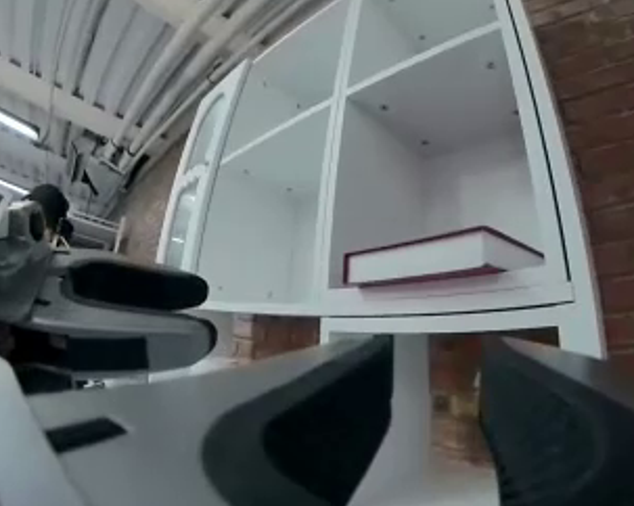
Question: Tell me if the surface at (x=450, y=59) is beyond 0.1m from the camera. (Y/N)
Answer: Y.

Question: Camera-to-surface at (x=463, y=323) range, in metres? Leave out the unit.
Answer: 0.260

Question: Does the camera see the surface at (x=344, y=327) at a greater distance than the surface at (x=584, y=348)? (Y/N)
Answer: Y.

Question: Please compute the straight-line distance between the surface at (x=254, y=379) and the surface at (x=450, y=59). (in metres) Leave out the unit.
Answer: 0.420

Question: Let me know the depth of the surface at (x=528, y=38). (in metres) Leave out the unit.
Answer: 0.235

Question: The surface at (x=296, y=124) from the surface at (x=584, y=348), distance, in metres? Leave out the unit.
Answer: 0.538

